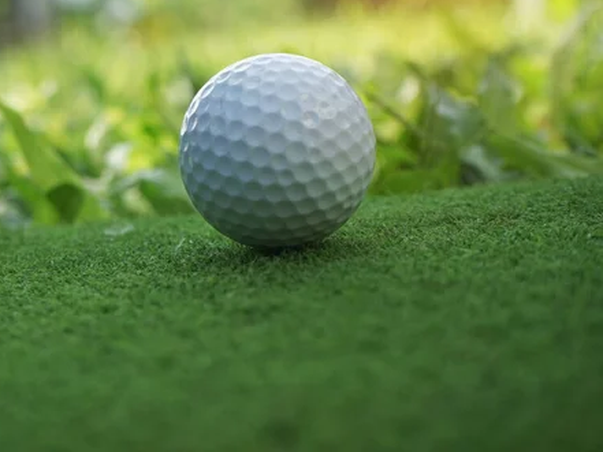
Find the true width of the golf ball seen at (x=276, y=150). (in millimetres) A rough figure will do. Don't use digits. forty-three millimetres
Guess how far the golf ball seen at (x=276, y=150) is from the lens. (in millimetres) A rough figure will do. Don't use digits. two hundred eighty-five millimetres
